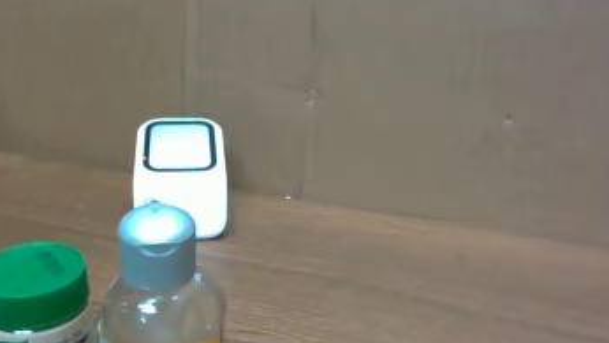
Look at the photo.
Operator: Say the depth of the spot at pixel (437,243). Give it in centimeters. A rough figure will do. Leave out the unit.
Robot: 58
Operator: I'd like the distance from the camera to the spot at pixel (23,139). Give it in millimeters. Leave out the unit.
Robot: 752
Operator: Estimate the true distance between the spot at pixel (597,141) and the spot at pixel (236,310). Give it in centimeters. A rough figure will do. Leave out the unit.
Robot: 36
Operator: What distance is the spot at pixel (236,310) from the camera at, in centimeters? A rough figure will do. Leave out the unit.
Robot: 44
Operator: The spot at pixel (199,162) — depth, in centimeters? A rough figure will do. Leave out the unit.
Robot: 56
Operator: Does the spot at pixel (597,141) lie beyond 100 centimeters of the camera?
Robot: No
